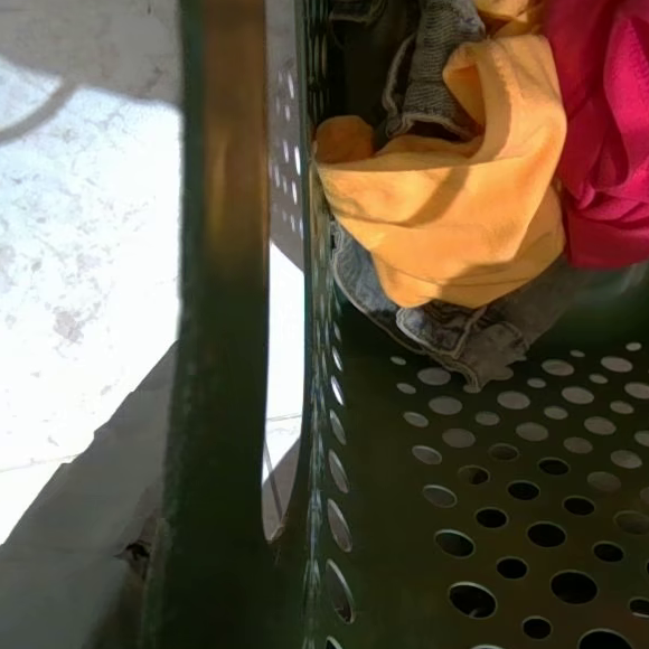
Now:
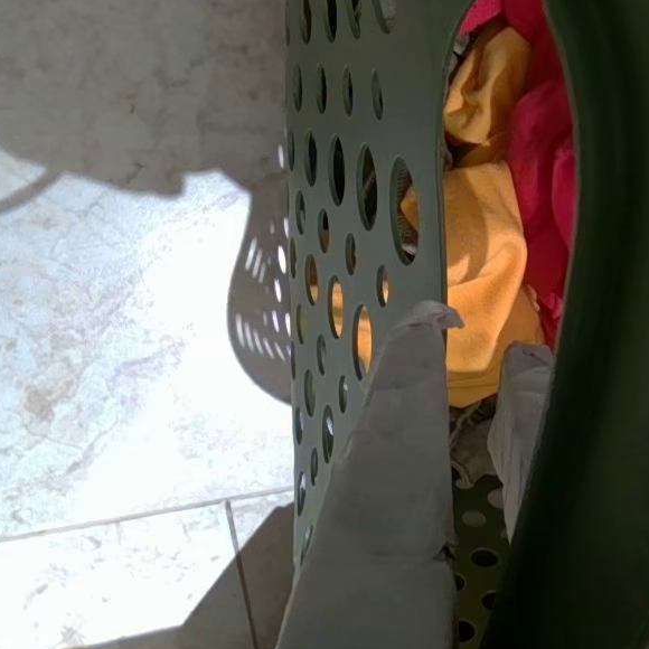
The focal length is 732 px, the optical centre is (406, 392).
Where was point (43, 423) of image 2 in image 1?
[73, 345]
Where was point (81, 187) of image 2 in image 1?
[99, 97]
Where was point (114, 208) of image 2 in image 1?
[135, 118]
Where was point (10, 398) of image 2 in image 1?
[39, 320]
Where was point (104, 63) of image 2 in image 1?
out of view
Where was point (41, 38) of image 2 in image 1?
out of view
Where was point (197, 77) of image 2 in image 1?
out of view
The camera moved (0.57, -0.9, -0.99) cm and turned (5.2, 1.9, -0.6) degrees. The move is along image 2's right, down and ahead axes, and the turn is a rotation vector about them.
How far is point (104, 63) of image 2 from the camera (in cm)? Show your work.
Same point in image 1: out of view, so can't triangulate
Estimated depth ≈ 35.0 cm
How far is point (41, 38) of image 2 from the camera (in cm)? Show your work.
Same point in image 1: out of view, so can't triangulate
Estimated depth ≈ 34.0 cm
